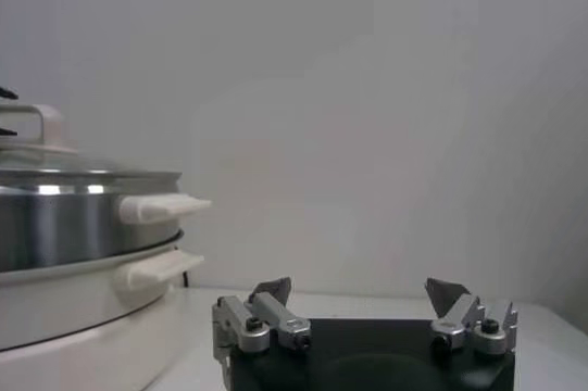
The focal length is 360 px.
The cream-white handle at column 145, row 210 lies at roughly 12.5 in from the camera.
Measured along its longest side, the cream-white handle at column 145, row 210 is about 3.4 in.
